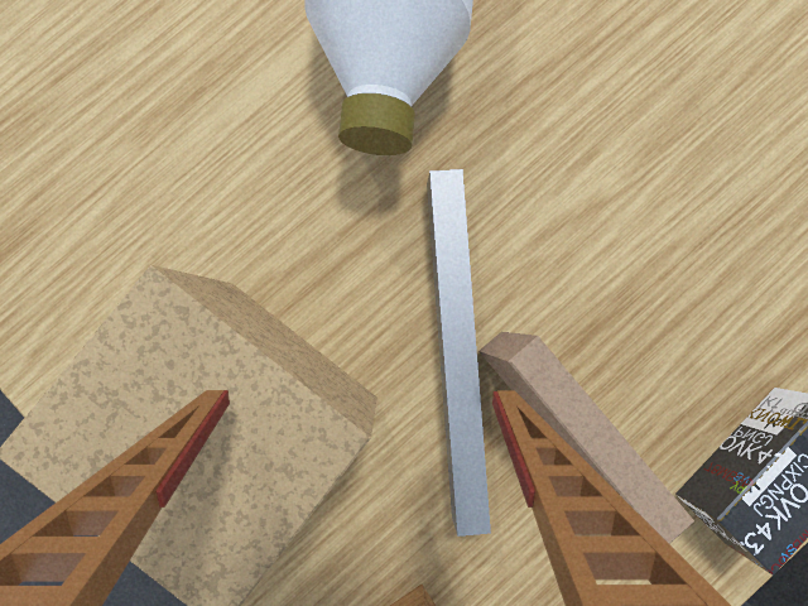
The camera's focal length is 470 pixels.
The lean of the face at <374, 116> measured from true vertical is 88 degrees.
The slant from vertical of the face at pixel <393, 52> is 55 degrees.
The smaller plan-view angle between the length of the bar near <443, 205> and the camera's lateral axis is 86 degrees.
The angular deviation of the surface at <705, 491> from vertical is 0 degrees.
